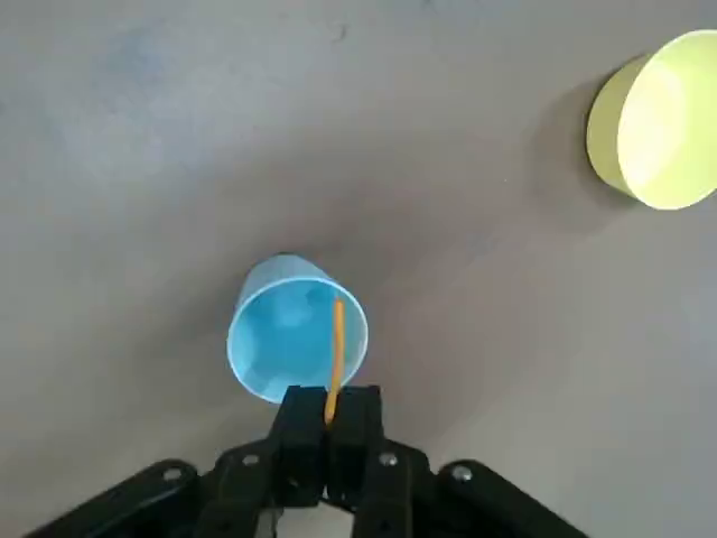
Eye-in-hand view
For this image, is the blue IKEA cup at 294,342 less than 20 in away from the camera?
Yes
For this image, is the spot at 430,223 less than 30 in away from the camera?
Yes
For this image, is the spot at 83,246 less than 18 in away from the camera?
Yes
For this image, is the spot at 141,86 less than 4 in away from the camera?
No
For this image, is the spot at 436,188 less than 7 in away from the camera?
No
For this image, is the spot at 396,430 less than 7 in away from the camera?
No
